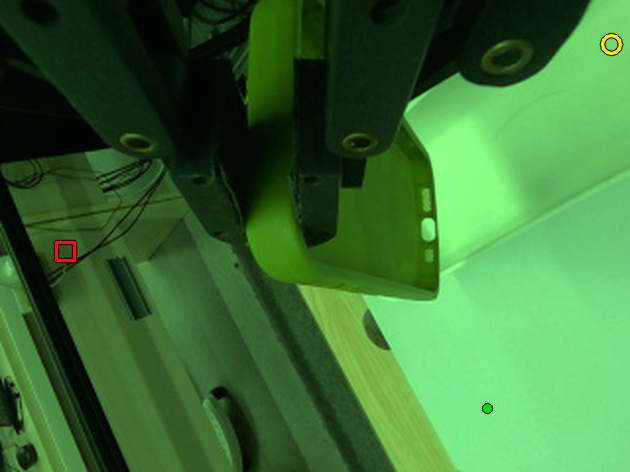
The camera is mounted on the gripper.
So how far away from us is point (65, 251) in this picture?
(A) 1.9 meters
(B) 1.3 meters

(B)

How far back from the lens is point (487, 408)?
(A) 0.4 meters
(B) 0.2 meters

(A)

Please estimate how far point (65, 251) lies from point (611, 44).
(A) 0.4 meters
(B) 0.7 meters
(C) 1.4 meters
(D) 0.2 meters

(C)

